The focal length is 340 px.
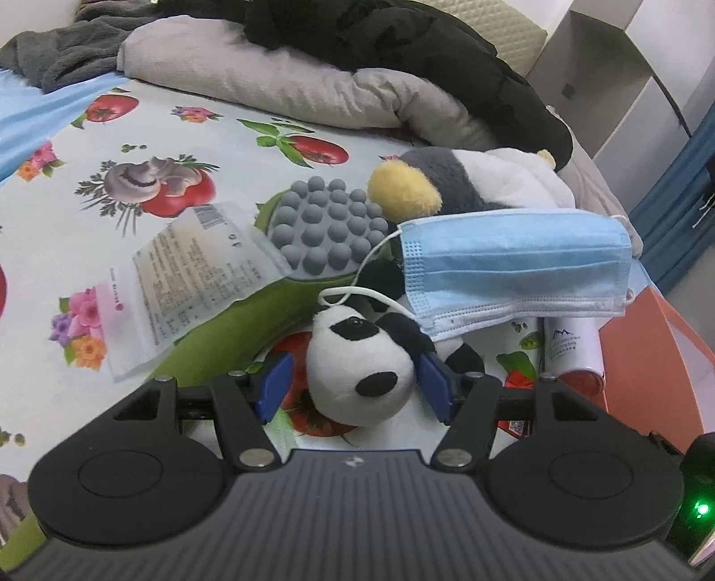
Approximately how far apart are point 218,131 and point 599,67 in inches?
88.74

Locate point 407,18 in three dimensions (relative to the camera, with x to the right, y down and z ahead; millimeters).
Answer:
(78, -400, 390)

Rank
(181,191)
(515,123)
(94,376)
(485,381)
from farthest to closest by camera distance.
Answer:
(515,123) → (181,191) → (94,376) → (485,381)

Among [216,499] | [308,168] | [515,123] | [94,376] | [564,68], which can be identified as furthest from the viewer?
[564,68]

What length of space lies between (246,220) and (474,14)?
1799mm

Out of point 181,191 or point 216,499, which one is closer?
point 216,499

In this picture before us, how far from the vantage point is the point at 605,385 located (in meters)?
0.245

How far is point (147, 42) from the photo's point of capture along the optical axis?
1.037 ft

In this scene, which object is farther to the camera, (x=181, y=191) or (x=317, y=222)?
(x=181, y=191)

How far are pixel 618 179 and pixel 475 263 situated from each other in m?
2.160

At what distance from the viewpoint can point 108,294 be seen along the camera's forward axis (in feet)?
0.538

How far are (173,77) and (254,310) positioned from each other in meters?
0.372

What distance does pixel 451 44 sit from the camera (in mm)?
372

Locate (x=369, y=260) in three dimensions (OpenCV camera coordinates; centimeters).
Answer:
(0.8, -1.3, 20.4)

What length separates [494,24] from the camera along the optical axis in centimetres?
124.7

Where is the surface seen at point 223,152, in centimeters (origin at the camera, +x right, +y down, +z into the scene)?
(-12.5, -12.2, 28.1)

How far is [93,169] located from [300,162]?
202mm

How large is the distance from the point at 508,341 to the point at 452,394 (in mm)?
212

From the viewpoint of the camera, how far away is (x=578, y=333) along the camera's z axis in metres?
0.252

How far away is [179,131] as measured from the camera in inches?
10.82

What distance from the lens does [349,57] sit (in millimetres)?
414

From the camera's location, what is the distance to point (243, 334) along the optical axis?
165 millimetres

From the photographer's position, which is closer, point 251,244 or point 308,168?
point 251,244
